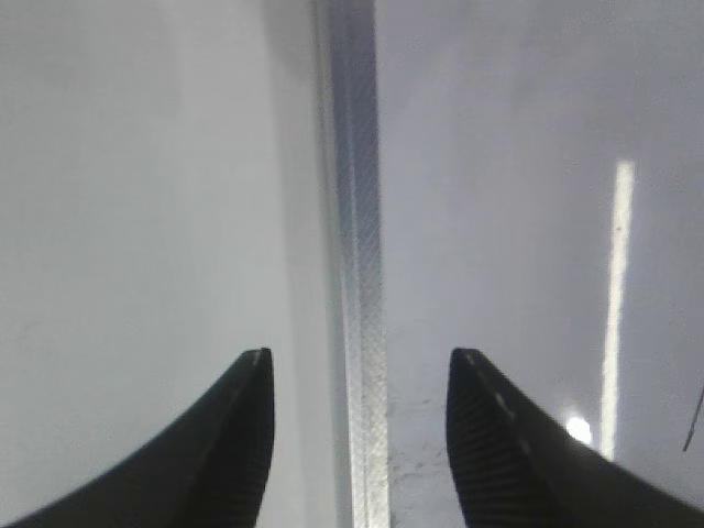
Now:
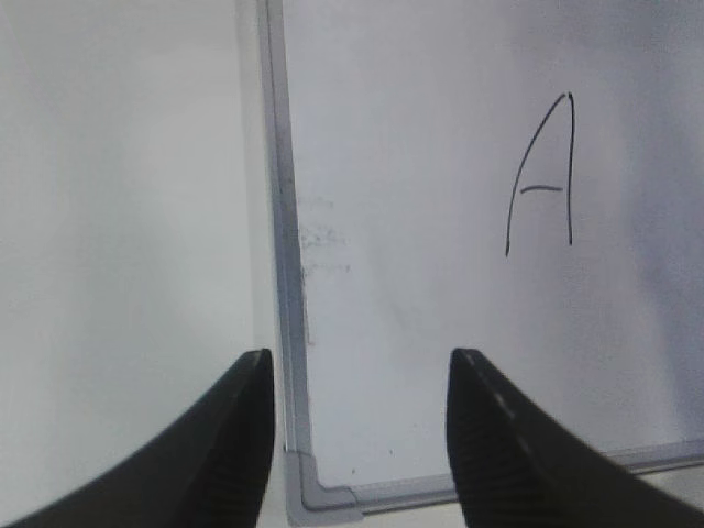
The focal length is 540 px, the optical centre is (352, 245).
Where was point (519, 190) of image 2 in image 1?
out of view
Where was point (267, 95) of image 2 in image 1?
[343, 205]
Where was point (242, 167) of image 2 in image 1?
[289, 344]
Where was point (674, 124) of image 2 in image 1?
out of view
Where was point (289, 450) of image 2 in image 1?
out of view
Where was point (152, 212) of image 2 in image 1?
[123, 443]
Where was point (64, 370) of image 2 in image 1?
out of view
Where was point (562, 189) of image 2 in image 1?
out of view
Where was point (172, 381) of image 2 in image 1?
out of view
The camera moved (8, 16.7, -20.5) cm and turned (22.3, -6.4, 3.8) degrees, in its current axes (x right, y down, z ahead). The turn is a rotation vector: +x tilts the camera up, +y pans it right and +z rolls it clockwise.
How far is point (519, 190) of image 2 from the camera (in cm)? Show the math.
In image 1: out of view, so can't triangulate
Estimated depth ≈ 40.7 cm
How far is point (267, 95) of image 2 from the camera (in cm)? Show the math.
In image 1: (343, 205)
Lens distortion: small
Corrected for the turn = (343, 205) rotated by (-22.3, 6.4, -3.8) degrees = (410, 420)
Disparity in y = 420 - 95 = 325 px
Pixels from centre = 420 - 245 = 175 px
Depth = (focal length × move down - pixels from centre × move ahead) / disparity = (540 × 16.7 - 175 × (-20.5)) / 325 = (9018 - (-3587.5)) / 325 = 12605.5 / 325 = 38.8 cm
